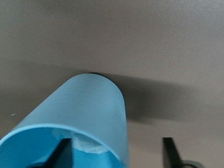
[INFO] Euclidean distance pixel [221, 57] to pixel [59, 148] (centimeters): 13.2
[INFO] farther of pixel [59, 148] and pixel [74, 67]: pixel [74, 67]
[INFO] estimated depth of pixel [221, 57] (centimeters): 15.9
[INFO] pixel [31, 71] camera range (centimeters): 18.6
[INFO] far object pixel [207, 145] vs pixel [125, 165]: pixel [207, 145]
[INFO] pixel [216, 66] z distance from camera (centimeters): 16.3
